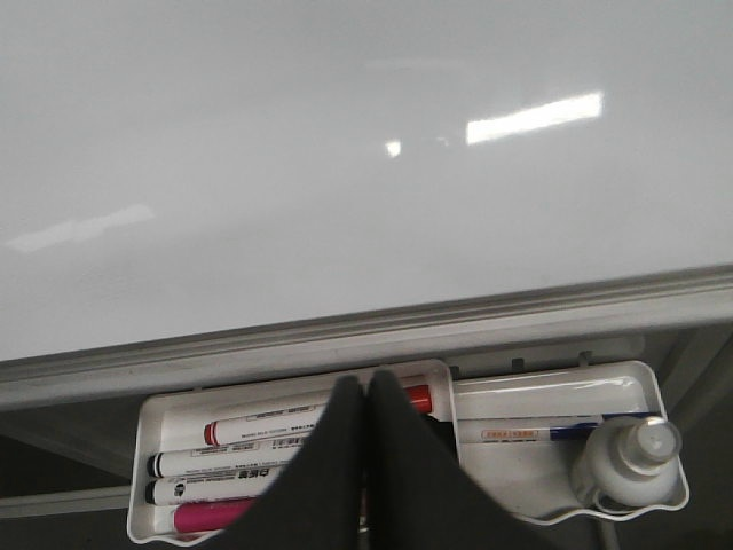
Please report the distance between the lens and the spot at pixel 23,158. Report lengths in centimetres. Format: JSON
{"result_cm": 19.2}
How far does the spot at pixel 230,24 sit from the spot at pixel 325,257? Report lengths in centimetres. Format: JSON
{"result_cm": 7.8}
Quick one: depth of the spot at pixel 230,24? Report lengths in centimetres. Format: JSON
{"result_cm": 17.3}
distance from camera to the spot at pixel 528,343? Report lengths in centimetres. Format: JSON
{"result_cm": 18.6}
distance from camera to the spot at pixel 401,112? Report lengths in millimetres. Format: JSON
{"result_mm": 175}
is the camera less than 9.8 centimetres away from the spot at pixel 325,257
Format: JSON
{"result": false}
